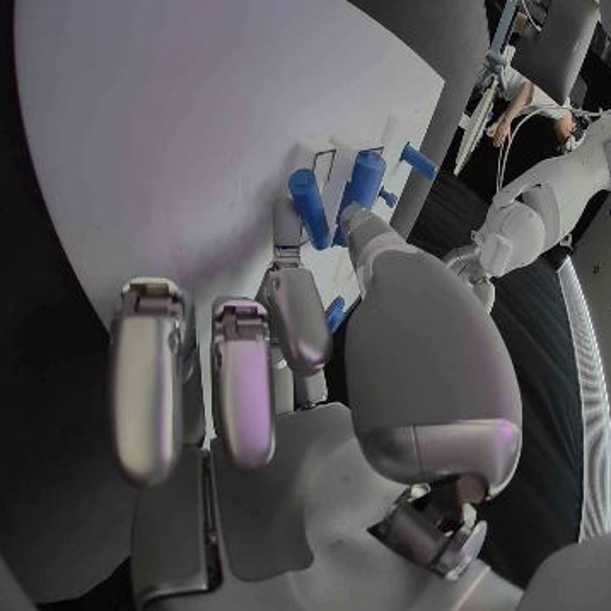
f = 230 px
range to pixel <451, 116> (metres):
0.356
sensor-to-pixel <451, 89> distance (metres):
0.271
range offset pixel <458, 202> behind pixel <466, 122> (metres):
0.695
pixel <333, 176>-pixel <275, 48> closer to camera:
pixel <275, 48>
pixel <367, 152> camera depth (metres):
0.140
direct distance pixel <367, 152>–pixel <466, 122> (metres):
1.446
